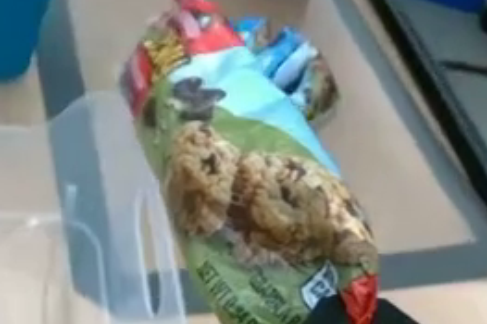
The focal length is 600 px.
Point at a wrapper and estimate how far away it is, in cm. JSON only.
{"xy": [265, 210], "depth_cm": 11.0}
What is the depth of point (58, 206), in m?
0.30
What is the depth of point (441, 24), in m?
2.25
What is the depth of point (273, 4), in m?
0.49
